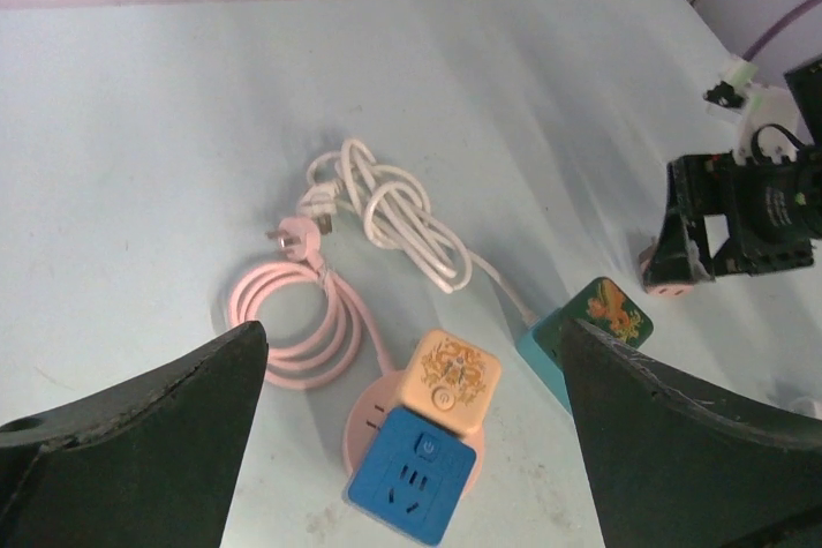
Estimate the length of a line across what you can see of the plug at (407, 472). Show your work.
Actual size ~ 5.8 cm
Edges: (369, 451), (457, 500)
Size in the image = sqrt((457 - 369)**2 + (500 - 451)**2) = 101 px
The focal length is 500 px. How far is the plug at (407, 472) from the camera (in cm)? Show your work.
Distance = focal length * actual size / size in the image = 500 * 5.8 / 101 = 28.7 cm
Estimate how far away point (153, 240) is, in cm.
40.6
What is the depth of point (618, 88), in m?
0.626
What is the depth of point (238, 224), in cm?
42.8
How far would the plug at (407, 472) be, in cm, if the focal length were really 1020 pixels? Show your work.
Distance = focal length * actual size / size in the image = 1020 * 5.8 / 101 = 58.6 cm
